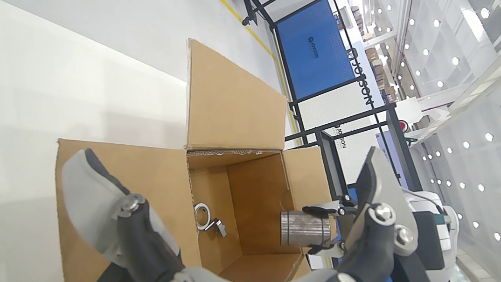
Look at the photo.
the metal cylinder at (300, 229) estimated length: 70 millimeters
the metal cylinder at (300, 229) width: 46 millimeters
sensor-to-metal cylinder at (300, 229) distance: 309 millimeters
